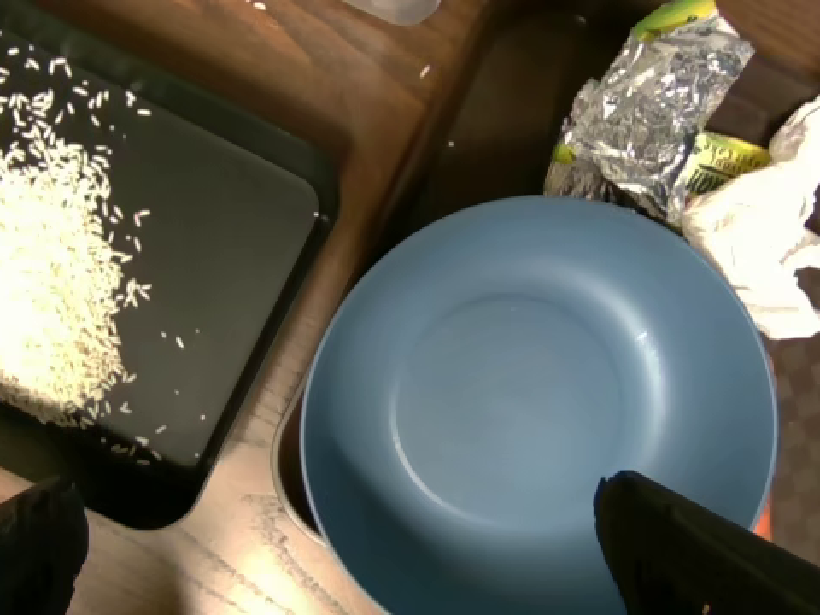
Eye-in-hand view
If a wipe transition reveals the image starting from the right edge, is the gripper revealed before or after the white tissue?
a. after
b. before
a
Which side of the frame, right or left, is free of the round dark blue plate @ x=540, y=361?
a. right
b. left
b
